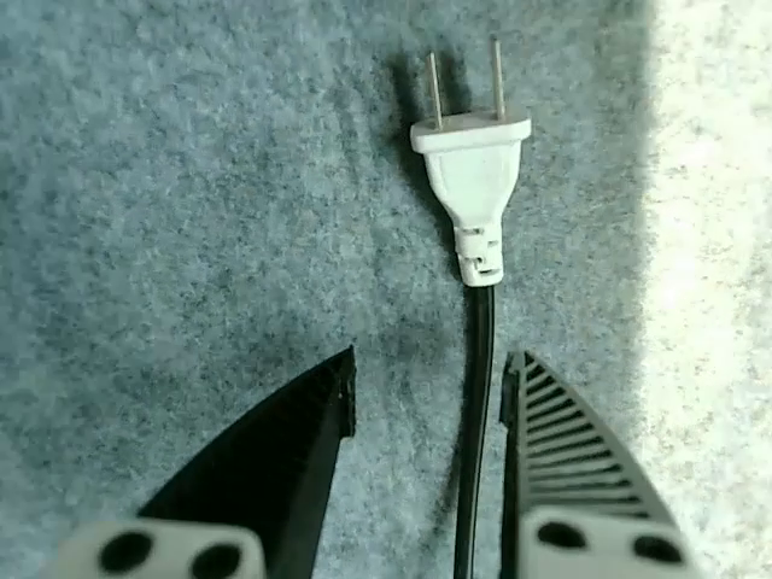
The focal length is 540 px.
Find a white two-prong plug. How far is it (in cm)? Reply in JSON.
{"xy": [471, 150], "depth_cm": 11.0}
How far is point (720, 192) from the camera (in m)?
0.133
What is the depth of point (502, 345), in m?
0.141
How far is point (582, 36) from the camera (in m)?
0.118
